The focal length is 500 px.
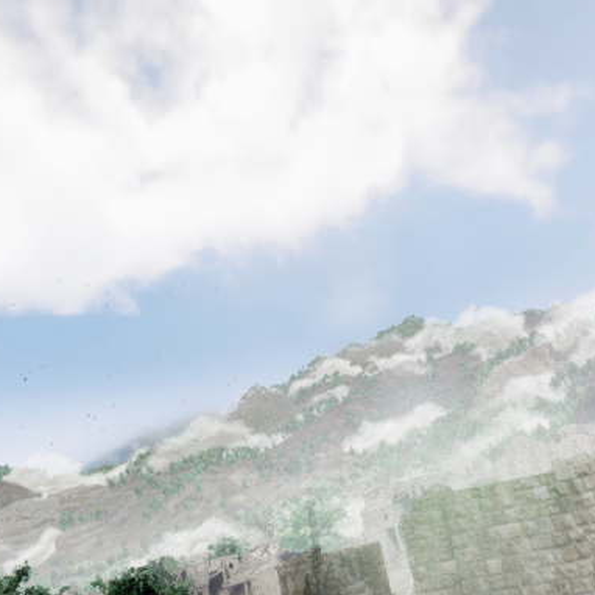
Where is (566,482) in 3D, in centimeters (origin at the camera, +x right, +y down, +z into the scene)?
(761, 527, 1257)

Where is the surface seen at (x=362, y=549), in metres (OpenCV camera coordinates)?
(4.59, 17.63, 32.54)

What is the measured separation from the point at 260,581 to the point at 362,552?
49601 mm

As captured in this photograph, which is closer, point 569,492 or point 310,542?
point 569,492

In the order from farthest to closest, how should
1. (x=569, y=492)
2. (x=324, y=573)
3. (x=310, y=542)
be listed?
(x=310, y=542) → (x=324, y=573) → (x=569, y=492)

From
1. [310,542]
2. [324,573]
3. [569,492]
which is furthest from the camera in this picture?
[310,542]

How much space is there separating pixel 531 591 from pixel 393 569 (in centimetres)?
4024

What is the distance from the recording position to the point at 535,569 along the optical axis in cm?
1223

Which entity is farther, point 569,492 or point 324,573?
point 324,573

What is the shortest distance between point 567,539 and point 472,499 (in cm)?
276

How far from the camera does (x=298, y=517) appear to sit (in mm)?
72835

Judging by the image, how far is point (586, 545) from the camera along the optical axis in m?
11.8

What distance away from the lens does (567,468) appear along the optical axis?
12.6m

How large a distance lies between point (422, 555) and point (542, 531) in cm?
349

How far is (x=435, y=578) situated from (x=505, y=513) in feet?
9.08

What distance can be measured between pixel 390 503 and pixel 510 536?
202ft

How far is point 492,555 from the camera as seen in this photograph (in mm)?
12848

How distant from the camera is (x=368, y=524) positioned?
231ft

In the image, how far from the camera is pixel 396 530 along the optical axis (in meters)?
67.6

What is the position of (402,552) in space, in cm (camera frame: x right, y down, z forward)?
(1518, 3677, 6613)

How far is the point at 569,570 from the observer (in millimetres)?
11833

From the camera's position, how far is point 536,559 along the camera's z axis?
12.3m
